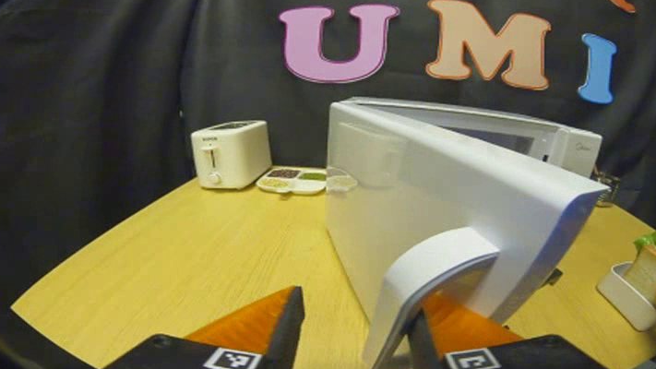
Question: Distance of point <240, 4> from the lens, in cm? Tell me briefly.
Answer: In this image, the depth of point <240, 4> is roughly 64.7 cm.

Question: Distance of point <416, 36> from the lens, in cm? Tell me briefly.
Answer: In this image, the depth of point <416, 36> is roughly 61.7 cm.

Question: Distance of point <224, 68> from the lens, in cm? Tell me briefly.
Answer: In this image, the depth of point <224, 68> is roughly 73.2 cm.

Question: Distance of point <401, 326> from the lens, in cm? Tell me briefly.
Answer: In this image, the depth of point <401, 326> is roughly 11.2 cm.

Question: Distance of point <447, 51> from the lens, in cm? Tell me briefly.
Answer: In this image, the depth of point <447, 51> is roughly 61.8 cm.

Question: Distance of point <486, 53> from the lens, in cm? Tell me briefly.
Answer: In this image, the depth of point <486, 53> is roughly 60.0 cm.

